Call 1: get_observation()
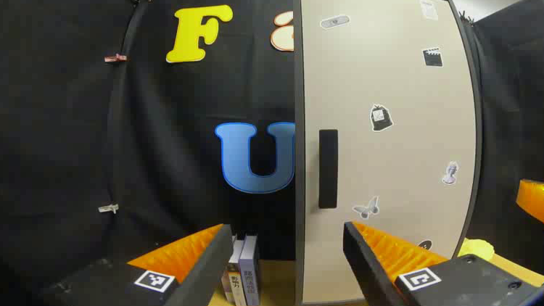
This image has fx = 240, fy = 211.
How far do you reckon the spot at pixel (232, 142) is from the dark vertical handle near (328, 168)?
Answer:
55.3 cm
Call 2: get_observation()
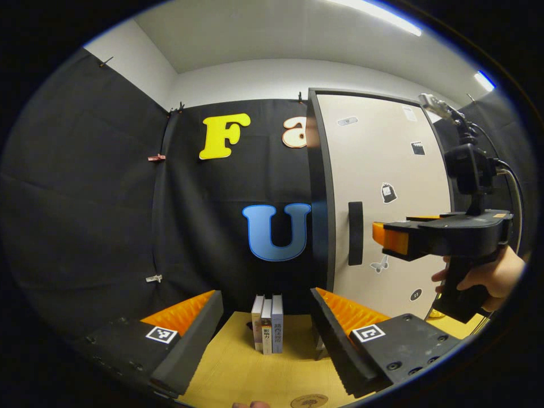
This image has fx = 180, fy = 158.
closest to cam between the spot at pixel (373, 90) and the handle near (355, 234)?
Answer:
the handle near (355, 234)
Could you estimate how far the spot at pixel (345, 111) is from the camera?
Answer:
39.7 cm
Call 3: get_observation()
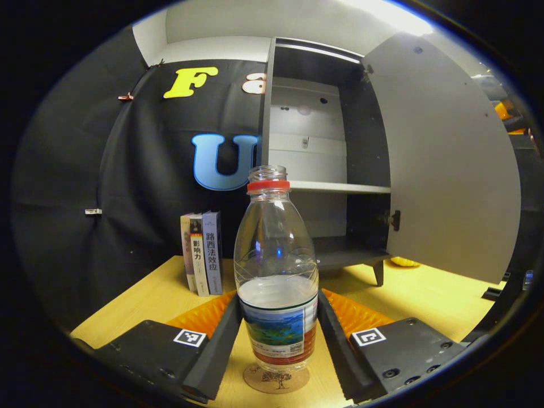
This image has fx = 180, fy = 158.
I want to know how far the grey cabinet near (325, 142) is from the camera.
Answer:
67.0 cm
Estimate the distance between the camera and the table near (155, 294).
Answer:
37.2 cm
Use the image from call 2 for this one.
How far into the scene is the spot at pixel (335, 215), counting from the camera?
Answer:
37.7 cm
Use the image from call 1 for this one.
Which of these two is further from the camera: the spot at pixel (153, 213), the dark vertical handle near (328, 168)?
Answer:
the spot at pixel (153, 213)
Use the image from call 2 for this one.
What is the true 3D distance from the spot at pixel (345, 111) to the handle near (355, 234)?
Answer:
35.4 cm
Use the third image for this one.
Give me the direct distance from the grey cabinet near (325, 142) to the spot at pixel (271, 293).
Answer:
70.4 cm
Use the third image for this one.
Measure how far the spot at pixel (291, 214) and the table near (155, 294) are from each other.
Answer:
51.7 cm
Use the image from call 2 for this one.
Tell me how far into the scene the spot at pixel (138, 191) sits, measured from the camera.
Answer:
70.4 cm
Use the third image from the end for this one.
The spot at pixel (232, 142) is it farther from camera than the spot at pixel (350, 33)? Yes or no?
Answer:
yes
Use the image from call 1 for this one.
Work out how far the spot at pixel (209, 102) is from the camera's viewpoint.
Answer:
86.2 cm
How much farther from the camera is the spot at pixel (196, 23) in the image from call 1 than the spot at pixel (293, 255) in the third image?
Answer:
73.7 cm
